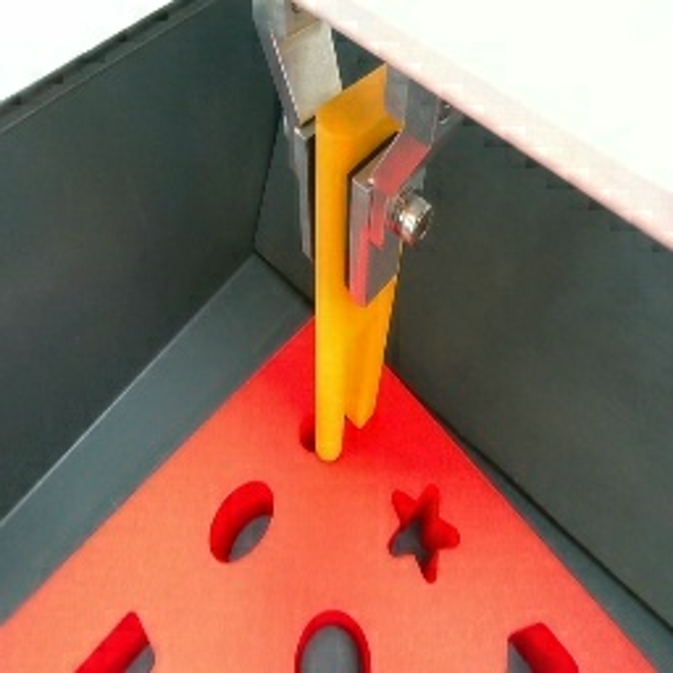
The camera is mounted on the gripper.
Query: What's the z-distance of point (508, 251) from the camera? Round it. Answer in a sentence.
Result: It's 26 centimetres away.
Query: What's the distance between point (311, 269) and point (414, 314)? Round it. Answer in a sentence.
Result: My estimate is 9 centimetres.
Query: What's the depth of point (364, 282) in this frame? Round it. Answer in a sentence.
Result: I'd estimate 14 centimetres.
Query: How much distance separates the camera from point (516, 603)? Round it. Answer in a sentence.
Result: The camera is 20 centimetres from point (516, 603).
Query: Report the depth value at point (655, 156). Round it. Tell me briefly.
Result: Estimated at 6 centimetres.
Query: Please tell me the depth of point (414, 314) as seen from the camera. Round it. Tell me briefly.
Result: Maybe 29 centimetres.
